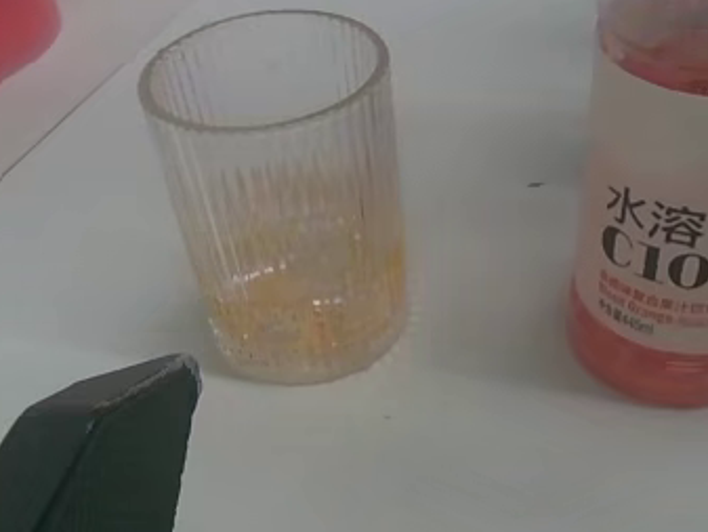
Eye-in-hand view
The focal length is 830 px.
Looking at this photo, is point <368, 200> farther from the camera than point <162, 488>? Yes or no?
Yes
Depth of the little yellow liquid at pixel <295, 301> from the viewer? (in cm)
24.7 centimeters
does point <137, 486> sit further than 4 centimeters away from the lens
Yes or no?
Yes
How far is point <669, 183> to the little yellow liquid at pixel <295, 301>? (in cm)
11.1 centimeters
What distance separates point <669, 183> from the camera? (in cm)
19.1 centimeters
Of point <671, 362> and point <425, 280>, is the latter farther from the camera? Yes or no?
Yes
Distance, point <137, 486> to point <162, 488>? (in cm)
0.7 centimeters
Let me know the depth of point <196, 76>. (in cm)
24.8 centimeters
